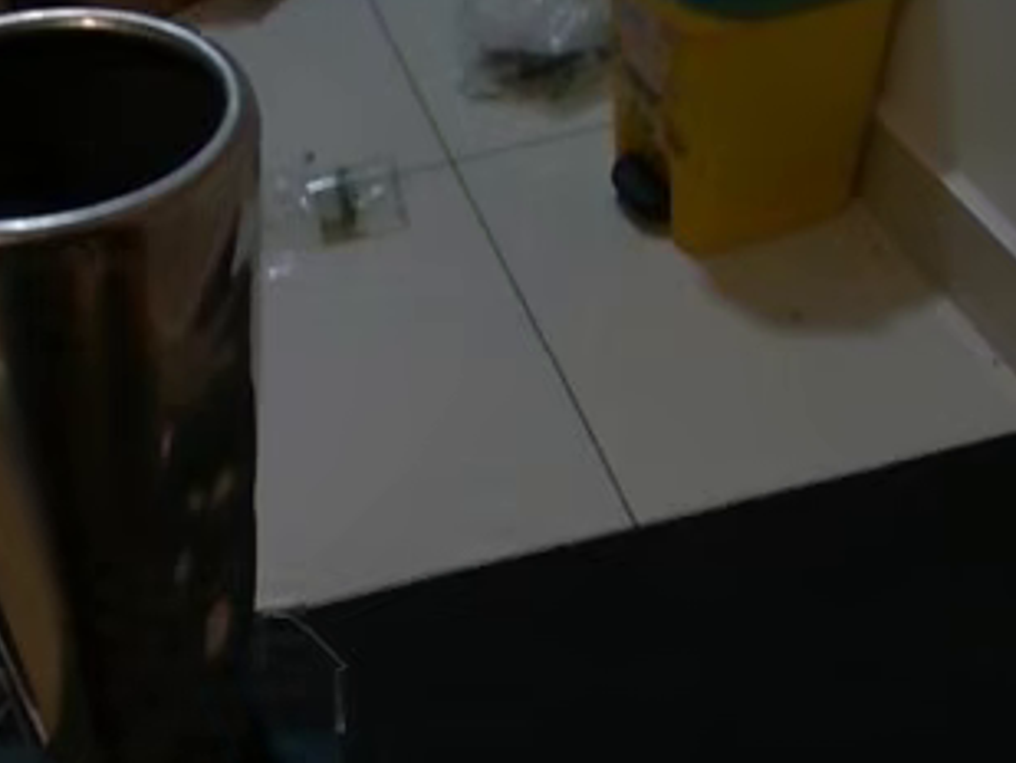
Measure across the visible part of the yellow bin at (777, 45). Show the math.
True span ≈ 21.5 cm
Edge pixels: (620, 54), (886, 40)
Span in the image = √((886 − 620)² + (54 − 40)²) = 266 px
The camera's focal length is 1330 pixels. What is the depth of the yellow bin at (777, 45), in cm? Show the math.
Distance = focal length × true span / span in the image = 1330 × 21.5 / 266 = 107.5 cm
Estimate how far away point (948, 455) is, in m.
0.993
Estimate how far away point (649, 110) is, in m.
1.177
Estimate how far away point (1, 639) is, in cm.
6.4
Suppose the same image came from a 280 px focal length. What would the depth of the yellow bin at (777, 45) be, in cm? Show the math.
Distance = focal length × true span / span in the image = 280 × 21.5 / 266 = 22.6 cm
